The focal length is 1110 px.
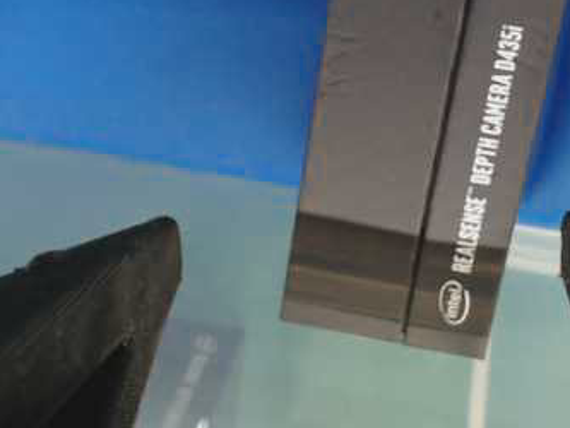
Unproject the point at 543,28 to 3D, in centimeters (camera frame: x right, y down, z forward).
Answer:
(5.7, -4.1, 24.3)

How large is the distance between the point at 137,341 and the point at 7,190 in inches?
9.83

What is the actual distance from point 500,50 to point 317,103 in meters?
0.044

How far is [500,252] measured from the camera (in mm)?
263

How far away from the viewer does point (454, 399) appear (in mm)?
275

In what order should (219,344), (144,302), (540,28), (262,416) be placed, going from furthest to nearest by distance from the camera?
1. (219,344)
2. (262,416)
3. (540,28)
4. (144,302)

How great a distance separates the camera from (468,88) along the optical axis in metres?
0.251

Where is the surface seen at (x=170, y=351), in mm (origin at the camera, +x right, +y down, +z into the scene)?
(-30, 36, 298)

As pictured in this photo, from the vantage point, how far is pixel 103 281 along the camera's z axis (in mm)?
125

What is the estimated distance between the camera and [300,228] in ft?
0.882

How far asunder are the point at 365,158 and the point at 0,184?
16.2cm

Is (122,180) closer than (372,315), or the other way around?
(372,315)

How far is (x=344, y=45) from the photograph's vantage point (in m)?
0.252

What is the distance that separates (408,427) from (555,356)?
61mm

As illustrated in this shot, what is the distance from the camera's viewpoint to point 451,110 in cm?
25.3

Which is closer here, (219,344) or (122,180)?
(219,344)

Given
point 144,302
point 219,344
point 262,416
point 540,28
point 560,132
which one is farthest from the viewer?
point 560,132

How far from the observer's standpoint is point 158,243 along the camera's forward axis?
0.476ft

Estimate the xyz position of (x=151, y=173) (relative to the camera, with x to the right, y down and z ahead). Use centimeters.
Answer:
(-4.4, -1.3, 37.6)

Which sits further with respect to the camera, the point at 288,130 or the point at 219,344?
the point at 288,130

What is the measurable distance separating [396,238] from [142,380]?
0.132 m

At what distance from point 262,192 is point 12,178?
0.272 feet

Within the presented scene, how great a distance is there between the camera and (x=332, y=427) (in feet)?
0.873
